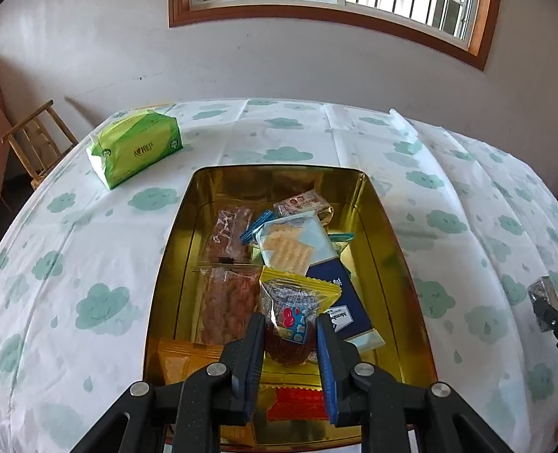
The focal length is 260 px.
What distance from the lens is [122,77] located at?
100.7cm

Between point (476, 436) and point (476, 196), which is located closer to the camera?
point (476, 436)

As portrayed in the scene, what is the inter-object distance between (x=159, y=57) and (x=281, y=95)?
25.90 inches

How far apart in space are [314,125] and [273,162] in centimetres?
15.3

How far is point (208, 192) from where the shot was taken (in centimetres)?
26.4

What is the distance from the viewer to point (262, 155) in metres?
0.361

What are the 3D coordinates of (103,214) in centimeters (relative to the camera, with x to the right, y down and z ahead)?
(-22.4, -2.2, 27.3)

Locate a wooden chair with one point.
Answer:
(38,140)

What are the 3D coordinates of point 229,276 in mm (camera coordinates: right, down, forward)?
(-37, 37, 189)

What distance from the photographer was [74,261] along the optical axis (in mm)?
222

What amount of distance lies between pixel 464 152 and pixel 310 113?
1.181 feet

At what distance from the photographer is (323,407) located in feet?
0.440

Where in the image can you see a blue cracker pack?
(297, 248)

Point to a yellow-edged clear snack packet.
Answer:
[292, 306]

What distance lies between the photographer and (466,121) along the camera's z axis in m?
1.069

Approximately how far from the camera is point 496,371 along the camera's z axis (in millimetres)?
147

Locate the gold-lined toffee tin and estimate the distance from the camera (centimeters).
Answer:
(176, 265), 19.0 centimeters

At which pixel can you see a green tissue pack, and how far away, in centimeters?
(134, 152), 30.9 centimeters

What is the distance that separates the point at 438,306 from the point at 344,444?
0.543ft

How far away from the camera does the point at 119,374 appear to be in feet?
0.490

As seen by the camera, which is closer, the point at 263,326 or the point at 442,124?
the point at 263,326

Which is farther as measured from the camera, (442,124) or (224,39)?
(442,124)
